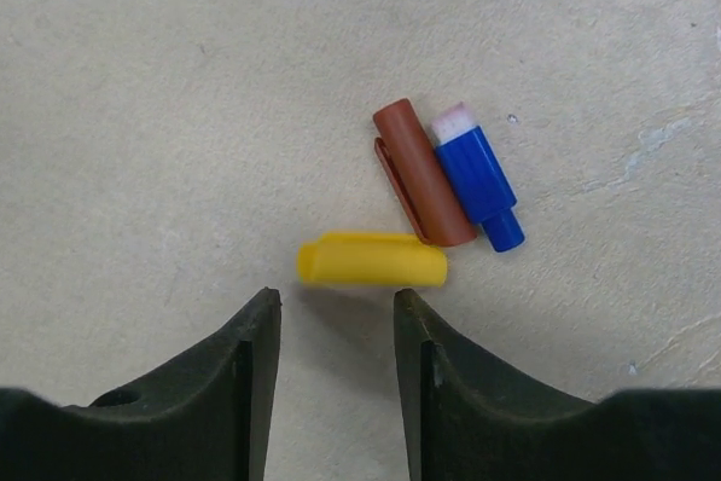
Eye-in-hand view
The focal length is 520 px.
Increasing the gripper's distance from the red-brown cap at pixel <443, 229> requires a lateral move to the left.
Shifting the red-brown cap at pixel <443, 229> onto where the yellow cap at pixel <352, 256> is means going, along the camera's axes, 2.5 cm to the left, 0.8 cm down and 0.4 cm forward.
